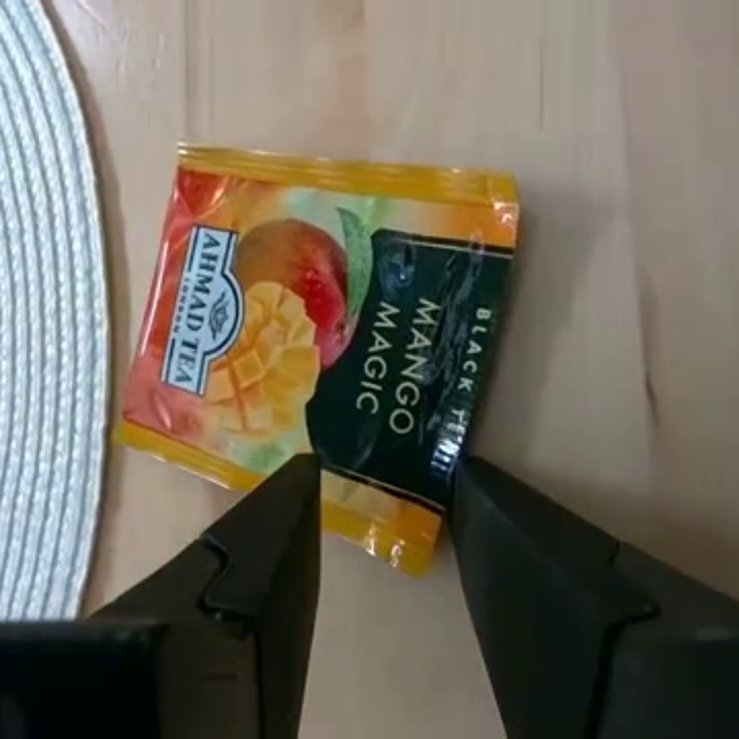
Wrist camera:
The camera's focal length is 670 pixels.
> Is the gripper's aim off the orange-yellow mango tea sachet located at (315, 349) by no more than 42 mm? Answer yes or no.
Yes.
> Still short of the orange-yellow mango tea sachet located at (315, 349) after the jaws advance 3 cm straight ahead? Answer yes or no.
No.
